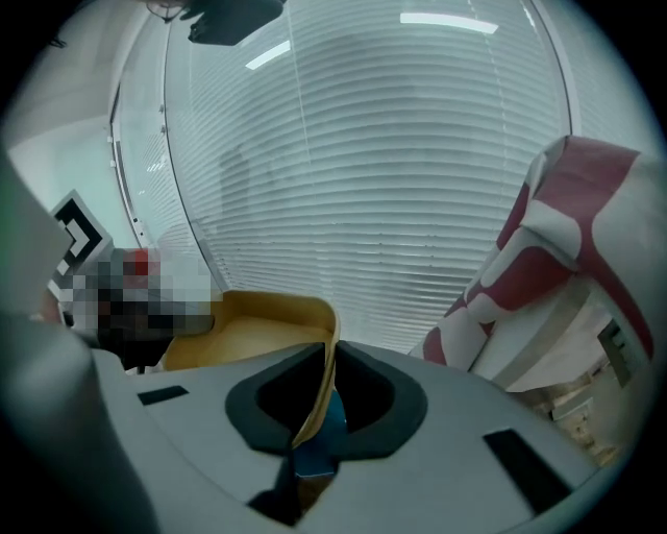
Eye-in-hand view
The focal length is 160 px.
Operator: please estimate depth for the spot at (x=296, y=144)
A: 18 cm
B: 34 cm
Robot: B
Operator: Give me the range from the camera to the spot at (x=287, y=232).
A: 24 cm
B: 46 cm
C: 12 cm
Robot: B
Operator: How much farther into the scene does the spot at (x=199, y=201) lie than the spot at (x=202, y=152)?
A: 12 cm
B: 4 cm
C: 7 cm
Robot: A
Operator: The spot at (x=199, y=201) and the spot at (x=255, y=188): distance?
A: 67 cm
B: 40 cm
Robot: B
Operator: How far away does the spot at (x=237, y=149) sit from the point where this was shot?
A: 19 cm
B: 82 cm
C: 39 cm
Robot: C
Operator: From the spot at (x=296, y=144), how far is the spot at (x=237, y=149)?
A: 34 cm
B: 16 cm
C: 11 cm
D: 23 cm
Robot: D
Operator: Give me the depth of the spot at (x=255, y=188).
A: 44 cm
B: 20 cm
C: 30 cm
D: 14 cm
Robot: A
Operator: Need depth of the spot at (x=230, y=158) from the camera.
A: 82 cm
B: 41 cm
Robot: B
